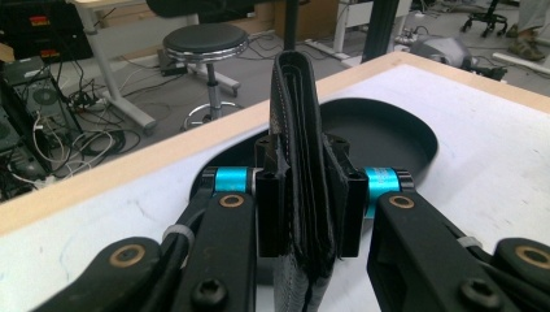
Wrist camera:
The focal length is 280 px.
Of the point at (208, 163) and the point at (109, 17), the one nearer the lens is the point at (208, 163).
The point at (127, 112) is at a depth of 148 centimetres.
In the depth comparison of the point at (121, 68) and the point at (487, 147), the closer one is the point at (487, 147).
